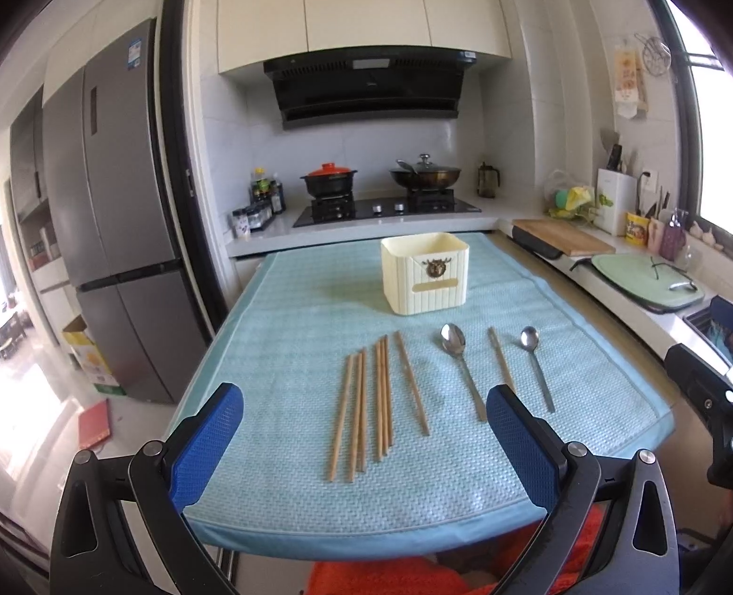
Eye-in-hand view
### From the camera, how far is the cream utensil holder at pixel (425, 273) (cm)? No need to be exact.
54 centimetres

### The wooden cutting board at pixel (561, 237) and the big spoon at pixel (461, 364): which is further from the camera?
the wooden cutting board

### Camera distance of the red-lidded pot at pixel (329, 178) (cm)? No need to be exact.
112 centimetres

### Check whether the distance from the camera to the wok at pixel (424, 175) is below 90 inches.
yes

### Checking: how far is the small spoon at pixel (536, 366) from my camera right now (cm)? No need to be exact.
40 centimetres

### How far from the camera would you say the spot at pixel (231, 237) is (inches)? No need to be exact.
40 inches

